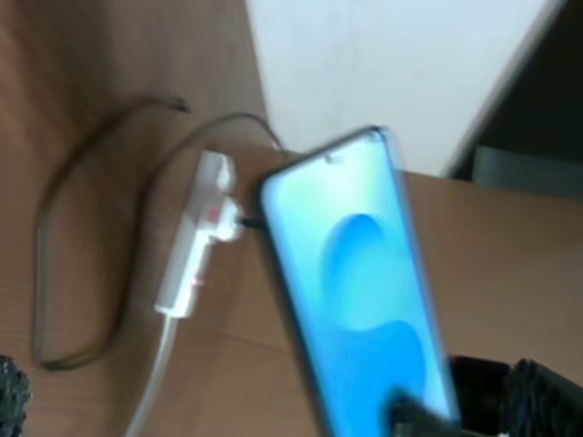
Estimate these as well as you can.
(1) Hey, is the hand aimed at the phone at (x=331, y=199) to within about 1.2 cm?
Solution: No
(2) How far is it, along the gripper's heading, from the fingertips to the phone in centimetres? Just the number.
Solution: 9.8
